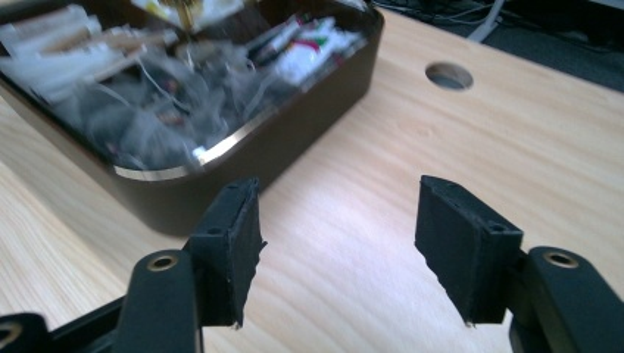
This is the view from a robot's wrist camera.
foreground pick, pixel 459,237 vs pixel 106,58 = pixel 459,237
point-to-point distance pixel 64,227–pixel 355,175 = 20.4 cm
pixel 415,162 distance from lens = 25.9 cm
